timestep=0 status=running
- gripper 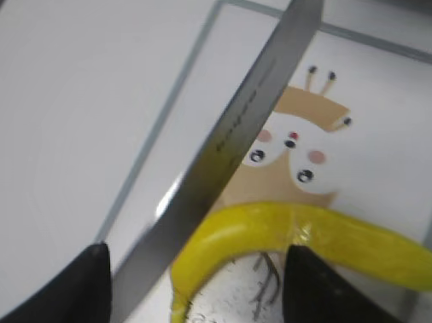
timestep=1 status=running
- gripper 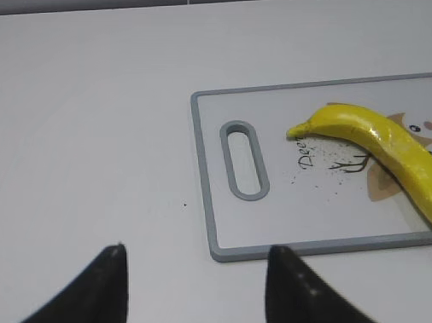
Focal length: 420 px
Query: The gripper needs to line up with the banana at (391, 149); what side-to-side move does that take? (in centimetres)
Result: right 19.1
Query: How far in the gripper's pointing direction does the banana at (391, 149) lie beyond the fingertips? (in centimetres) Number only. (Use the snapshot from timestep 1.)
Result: 28.7
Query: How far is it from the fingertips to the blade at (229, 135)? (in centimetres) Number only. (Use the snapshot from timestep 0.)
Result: 23.6
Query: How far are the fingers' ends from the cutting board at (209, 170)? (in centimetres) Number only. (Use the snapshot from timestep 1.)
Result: 32.0
